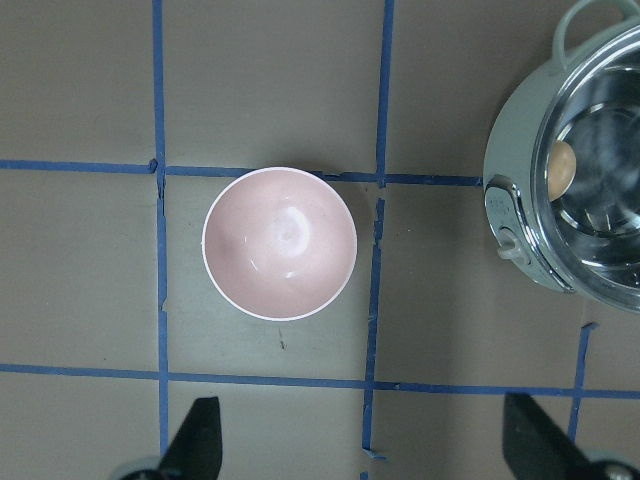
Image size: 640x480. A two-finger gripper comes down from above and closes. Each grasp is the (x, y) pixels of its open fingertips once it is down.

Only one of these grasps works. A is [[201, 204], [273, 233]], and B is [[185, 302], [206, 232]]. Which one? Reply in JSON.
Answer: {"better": "A", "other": "finger_hits_object"}

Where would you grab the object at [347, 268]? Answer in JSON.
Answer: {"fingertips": [[213, 192], [269, 232]]}

